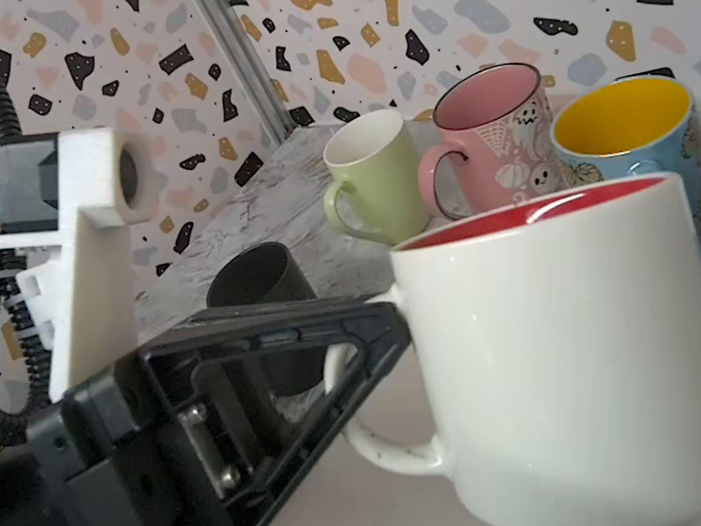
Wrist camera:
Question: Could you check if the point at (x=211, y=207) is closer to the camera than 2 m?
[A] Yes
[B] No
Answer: [A]

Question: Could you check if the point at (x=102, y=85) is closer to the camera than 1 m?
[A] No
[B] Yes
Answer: [B]

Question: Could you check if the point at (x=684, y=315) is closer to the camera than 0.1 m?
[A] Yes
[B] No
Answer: [B]

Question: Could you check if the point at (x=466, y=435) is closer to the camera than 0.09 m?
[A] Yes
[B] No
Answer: [B]

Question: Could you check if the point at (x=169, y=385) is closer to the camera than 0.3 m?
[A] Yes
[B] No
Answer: [A]

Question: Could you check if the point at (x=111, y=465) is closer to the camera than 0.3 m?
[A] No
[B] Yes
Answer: [B]

